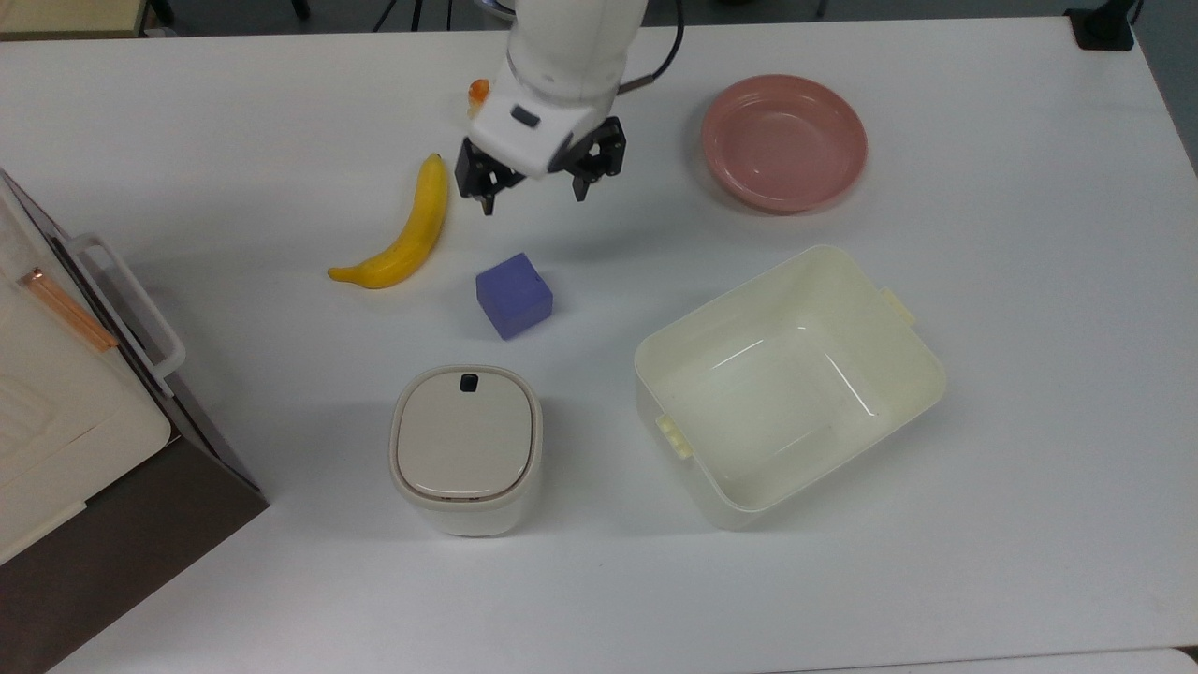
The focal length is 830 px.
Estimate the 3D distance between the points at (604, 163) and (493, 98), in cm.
19.3
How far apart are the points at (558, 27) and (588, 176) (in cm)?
24.2
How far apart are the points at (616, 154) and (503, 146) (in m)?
0.176
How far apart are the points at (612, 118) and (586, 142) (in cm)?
6.9
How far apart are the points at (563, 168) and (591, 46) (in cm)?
18.9
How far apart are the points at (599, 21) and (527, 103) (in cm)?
10.6
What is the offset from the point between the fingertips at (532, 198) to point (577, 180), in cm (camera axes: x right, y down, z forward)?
4.4, -1.8, -0.2
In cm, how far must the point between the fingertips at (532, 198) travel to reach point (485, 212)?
5.1
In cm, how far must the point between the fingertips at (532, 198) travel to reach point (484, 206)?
5.1
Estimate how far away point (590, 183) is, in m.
0.787
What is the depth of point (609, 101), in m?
0.628
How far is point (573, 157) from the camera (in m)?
0.686
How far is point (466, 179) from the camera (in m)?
0.718
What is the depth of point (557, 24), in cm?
53.3
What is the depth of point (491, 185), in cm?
73.9
